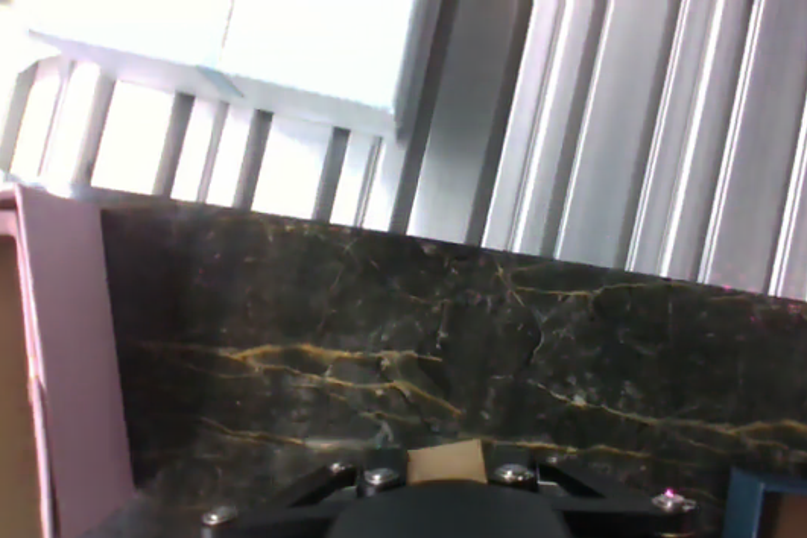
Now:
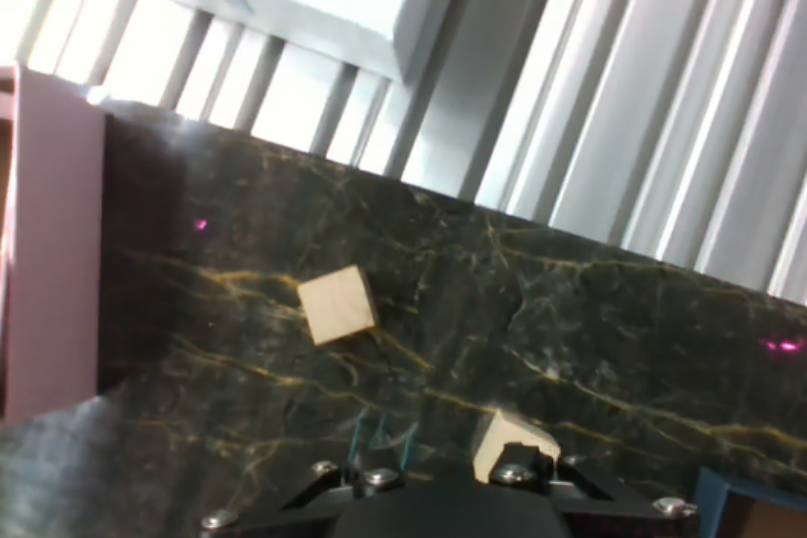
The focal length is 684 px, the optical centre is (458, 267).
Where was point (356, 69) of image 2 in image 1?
[347, 131]
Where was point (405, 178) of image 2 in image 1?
[410, 231]
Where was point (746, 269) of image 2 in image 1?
[748, 275]
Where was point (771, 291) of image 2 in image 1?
[772, 291]
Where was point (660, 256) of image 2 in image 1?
[665, 273]
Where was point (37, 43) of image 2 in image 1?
[17, 144]
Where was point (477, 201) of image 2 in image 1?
[484, 244]
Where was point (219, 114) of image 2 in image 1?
[215, 194]
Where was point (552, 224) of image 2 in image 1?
[558, 256]
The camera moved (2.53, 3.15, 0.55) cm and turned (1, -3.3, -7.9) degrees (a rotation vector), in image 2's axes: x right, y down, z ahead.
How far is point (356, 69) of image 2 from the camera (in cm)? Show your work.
In image 1: (347, 131)
Lens distortion: small
With the camera's turn undone = (347, 131) rotated by (-1, 3.3, 7.9) degrees = (406, 133)
Parallax in y = 133 - 69 = 64 px
Pixels from centre = 133 - 267 = -134 px
Depth = (focal length × move down - pixels from centre × move ahead) / parallax = (684 × 3.15 - (-134) × 0.55) / 64 = (2154.6 - (-73.7)) / 64 = 2228.3 / 64 = 34.8 cm
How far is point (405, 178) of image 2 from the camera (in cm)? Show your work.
In image 1: (410, 231)
Lens distortion: small
With the camera's turn undone = (410, 231) rotated by (-1, 3.3, 7.9) degrees = (454, 239)
Parallax in y = 239 - 178 = 61 px
Pixels from centre = 239 - 267 = -28 px
Depth = (focal length × move down - pixels from centre × move ahead) / parallax = (684 × 3.15 - (-28) × 0.55) / 61 = (2154.6 - (-15.4)) / 61 = 2170 / 61 = 35.6 cm
